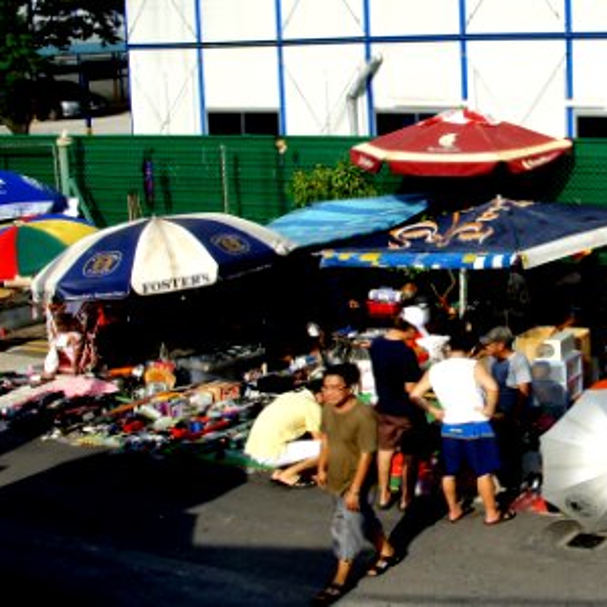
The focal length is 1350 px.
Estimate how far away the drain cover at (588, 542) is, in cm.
1046.9
